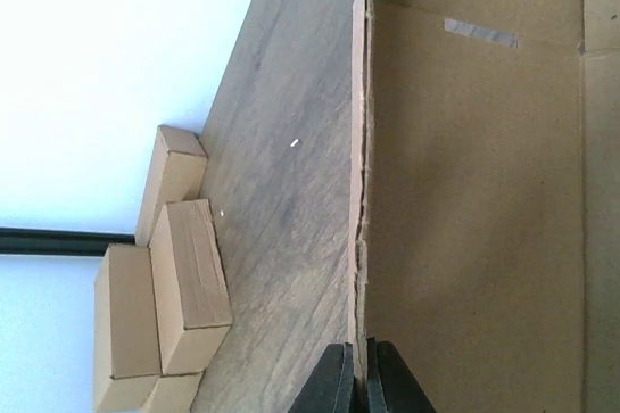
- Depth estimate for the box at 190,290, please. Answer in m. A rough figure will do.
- 0.48 m
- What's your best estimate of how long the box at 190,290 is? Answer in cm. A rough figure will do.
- 20 cm
